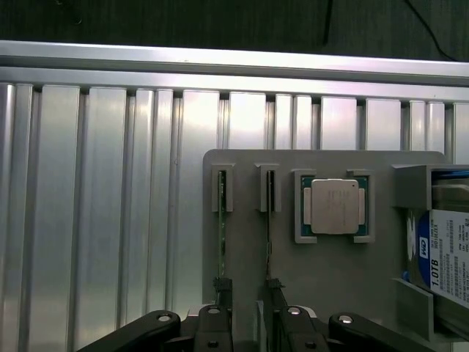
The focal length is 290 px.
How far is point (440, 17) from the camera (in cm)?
117.3
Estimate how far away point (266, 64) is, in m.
0.249
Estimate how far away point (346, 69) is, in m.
0.252
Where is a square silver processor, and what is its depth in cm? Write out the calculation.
Position in the image: (334, 197)
Edges: (335, 179), (335, 233)
Apparent span = 233 - 179 = 54 px
Physical span ≈ 4.2 cm
Distance from the camera = focal length * physical span / apparent span = 290 * 4.2 / 54 = 22.6 cm
